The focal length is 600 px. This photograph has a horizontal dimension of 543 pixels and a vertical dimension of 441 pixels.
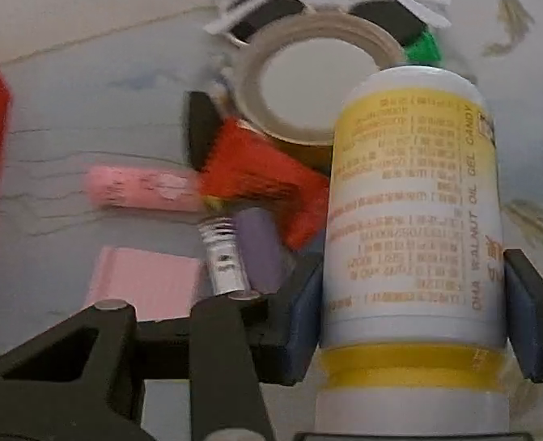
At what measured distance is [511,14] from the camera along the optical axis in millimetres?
291

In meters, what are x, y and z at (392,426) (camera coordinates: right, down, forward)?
(0.022, 0.042, 0.115)

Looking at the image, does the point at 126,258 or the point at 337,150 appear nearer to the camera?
the point at 337,150

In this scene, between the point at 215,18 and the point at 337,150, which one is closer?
the point at 337,150

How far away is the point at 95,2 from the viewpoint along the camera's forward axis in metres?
0.329

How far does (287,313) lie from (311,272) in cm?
2.1

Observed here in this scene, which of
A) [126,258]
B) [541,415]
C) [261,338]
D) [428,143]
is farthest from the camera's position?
[126,258]

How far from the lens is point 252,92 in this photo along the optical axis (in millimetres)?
253

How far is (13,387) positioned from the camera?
0.077 meters

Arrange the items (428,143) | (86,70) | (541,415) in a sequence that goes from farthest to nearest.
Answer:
(86,70) → (541,415) → (428,143)

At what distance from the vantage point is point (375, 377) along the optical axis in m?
0.119

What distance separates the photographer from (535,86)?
26.5cm

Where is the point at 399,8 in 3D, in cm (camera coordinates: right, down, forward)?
(6.0, -10.2, 27.6)

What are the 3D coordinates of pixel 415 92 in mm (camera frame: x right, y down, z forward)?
(34, -30, 140)

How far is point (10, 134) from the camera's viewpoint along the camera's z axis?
0.944 ft

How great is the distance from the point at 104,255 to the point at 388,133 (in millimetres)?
144

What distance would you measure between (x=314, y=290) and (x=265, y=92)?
144 mm

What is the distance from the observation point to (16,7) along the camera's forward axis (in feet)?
1.107

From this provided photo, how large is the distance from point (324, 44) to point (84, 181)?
4.97 inches

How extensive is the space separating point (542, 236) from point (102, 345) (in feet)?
0.633

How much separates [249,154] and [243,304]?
0.132 m

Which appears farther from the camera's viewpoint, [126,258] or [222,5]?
[222,5]

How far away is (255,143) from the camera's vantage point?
9.26 inches
